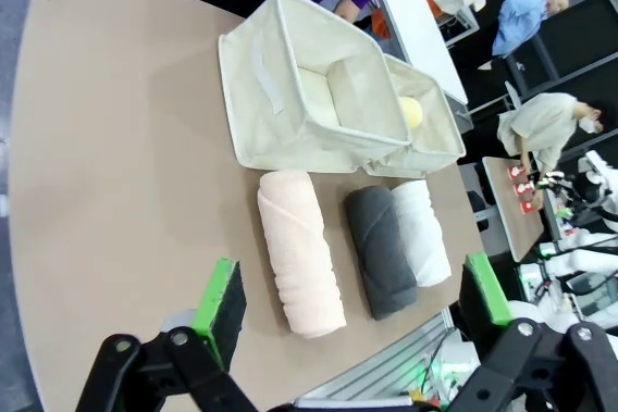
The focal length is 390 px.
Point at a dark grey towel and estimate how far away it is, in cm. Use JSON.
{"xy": [387, 276], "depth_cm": 60.3}
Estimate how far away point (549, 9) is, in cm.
298.0
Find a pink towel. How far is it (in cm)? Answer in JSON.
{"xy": [288, 206], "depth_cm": 48.8}
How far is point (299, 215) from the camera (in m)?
0.489
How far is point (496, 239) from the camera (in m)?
2.256
